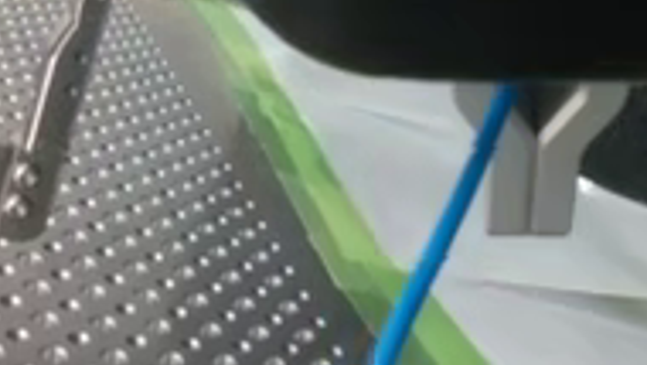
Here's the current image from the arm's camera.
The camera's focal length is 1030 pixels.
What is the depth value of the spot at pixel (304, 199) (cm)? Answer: 54.4
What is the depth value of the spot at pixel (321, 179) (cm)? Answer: 57.9
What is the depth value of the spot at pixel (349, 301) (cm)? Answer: 46.0
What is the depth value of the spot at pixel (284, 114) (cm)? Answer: 65.4
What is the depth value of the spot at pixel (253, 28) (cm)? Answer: 80.5
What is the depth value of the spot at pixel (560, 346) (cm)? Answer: 49.5
